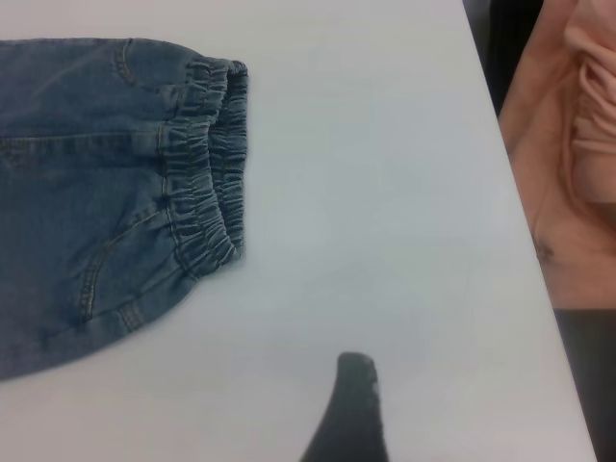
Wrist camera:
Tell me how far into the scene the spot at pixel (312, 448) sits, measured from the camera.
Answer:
401mm.
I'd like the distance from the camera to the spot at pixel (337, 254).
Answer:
480mm.
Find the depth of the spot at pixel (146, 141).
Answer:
517mm.
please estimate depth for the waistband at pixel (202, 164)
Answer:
511mm.
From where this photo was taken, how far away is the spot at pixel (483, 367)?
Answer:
430mm.
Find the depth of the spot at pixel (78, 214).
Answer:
484mm.
